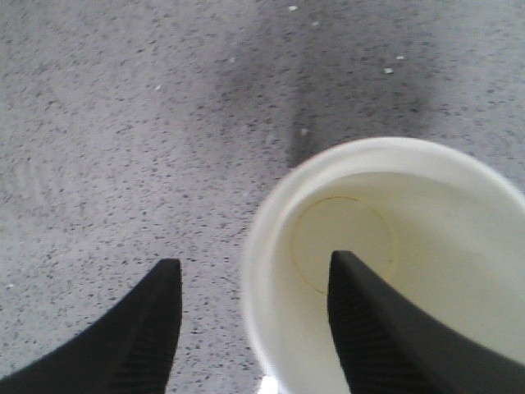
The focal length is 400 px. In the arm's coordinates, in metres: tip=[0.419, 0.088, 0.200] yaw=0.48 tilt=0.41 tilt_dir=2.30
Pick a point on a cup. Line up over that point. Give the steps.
Cup: at (432, 219)
Spot straight below the gripper: (254, 278)
Error right in the picture ≈ 0.068 m
Error up in the picture ≈ 0.015 m
Picture right, in the arm's axes = (cos(yaw), sin(yaw)) = (cos(0.48), sin(0.48)) = (0.887, 0.462)
Picture up, in the arm's axes = (-sin(yaw), cos(yaw)) = (-0.462, 0.887)
Move = error right * picture right + error up * picture up = 0.068 * (0.887, 0.462) + 0.015 * (-0.462, 0.887) = (0.053, 0.045) m
Goal = tip + move = (0.419, 0.088) + (0.053, 0.045) = (0.472, 0.133) m
Distance to move = sqrt(0.053^2 + 0.045^2) = 0.070 m
Lined up before moving (within 0.02 m)? 0.070 >= 0.02, so no
